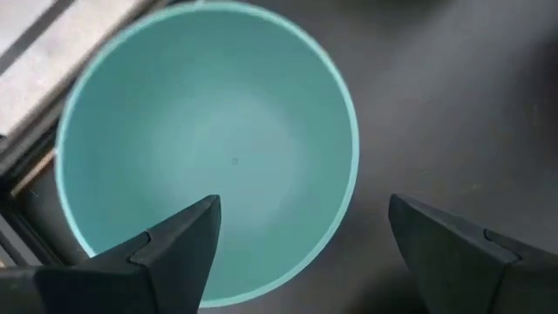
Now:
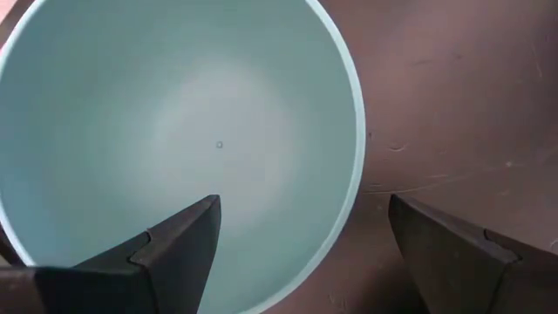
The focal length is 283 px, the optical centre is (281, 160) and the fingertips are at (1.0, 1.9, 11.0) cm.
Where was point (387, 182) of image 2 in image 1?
[377, 196]
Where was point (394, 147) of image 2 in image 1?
[383, 169]
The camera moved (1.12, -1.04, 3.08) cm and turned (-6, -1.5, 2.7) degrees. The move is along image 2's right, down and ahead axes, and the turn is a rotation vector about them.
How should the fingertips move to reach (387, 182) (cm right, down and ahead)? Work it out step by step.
In image 1: (377, 196)
Lens distortion: small
With the camera's turn undone = (377, 196) rotated by (6, 1.5, -2.7) degrees = (386, 162)
Disparity in y = 162 - 182 = -20 px
Pixels from centre = 162 - 160 = 2 px
Depth = (focal length × move down - pixels from centre × move ahead) / disparity = (283 × (-1.04) - 2 × 3.08) / (-20) = (-294.32 - 6.16) / (-20) = -300.48 / (-20) = 15.0 cm
Right of the camera = (x - centre x) × depth / focal length = (387 - 281) × 15.0 / 283 = 5.6 cm
Down from the camera = (y - centre y) × depth / focal length = (182 - 160) × 15.0 / 283 = 1.2 cm
From the fingertips = (right, down, depth) - fingertips = (5.6, 1.2, 15.0) - (1.0, 1.9, 11.0) = (4.6, -0.7, 4.0) cm
Between the fingers? no
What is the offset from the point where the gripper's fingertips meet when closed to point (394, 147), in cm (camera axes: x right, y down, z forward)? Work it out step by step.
In image 1: (383, 169)
Lens distortion: small
With the camera's turn undone = (383, 169) rotated by (6, 1.5, -2.7) degrees = (391, 134)
Disparity in y = 134 - 147 = -13 px
Pixels from centre = 134 - 160 = -26 px
Depth = (focal length × move down - pixels from centre × move ahead) / disparity = (283 × (-1.04) - (-26) × 3.08) / (-13) = (-294.32 - (-80.08)) / (-13) = -214.24 / (-13) = 16.5 cm
Right of the camera = (x - centre x) × depth / focal length = (394 - 281) × 16.5 / 283 = 6.6 cm
Down from the camera = (y - centre y) × depth / focal length = (147 - 160) × 16.5 / 283 = -0.8 cm
From the fingertips = (right, down, depth) - fingertips = (6.6, -0.8, 16.5) - (1.0, 1.9, 11.0) = (5.6, -2.7, 5.5) cm
Between the fingers? no
